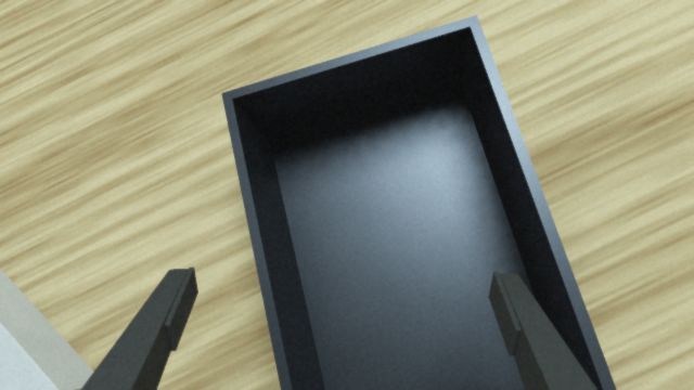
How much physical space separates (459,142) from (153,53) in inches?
6.09

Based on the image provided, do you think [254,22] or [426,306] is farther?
[254,22]

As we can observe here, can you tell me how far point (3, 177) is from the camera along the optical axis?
0.824 feet

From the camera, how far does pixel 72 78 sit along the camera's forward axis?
259mm

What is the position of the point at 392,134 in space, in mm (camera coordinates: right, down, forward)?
(19, -26, 224)

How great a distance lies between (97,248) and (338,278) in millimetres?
112

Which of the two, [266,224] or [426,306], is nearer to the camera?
[266,224]

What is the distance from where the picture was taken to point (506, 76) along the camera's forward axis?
0.741ft

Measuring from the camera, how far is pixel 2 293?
0.727 feet

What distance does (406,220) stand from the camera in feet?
0.701

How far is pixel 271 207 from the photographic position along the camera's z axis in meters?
0.199

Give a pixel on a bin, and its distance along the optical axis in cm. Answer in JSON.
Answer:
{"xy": [398, 219], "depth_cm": 21.4}

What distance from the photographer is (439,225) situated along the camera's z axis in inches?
8.31

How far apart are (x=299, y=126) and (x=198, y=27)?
82mm

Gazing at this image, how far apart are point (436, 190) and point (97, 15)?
0.195 meters

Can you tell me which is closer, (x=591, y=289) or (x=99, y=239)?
(x=591, y=289)

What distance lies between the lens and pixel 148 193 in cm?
23.8

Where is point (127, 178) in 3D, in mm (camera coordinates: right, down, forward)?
(-102, -8, 241)
